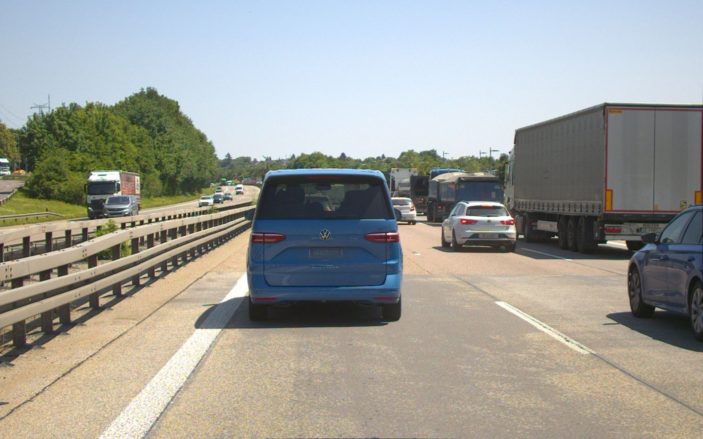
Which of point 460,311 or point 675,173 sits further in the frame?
point 675,173

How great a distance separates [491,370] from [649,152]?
71.2ft

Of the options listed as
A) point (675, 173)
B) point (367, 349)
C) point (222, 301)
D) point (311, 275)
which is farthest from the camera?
point (675, 173)

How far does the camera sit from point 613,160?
32.0 metres

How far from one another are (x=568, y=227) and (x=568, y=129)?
9.67 ft

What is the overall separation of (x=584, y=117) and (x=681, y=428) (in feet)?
91.3

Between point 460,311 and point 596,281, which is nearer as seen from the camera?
point 460,311

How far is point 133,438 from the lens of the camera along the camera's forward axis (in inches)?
313

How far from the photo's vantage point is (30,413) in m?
8.99

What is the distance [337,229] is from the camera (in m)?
14.4

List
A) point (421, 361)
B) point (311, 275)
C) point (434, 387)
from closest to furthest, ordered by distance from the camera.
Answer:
1. point (434, 387)
2. point (421, 361)
3. point (311, 275)

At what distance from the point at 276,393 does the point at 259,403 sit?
403mm

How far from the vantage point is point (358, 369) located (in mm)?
11136

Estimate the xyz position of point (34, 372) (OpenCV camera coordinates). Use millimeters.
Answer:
(-2800, 1395, 11166)

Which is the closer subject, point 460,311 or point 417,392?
point 417,392

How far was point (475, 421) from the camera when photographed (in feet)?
27.5

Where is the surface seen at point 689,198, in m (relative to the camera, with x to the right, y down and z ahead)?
(8.58, -0.43, 31.67)

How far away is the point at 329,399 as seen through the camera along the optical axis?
940cm

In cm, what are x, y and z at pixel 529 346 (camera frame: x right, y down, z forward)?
(186, 134, 1291)

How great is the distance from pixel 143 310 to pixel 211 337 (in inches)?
153

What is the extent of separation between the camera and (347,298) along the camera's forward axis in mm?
14307

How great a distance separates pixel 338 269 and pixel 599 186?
20378 millimetres

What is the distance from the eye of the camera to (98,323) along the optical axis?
15.5 meters
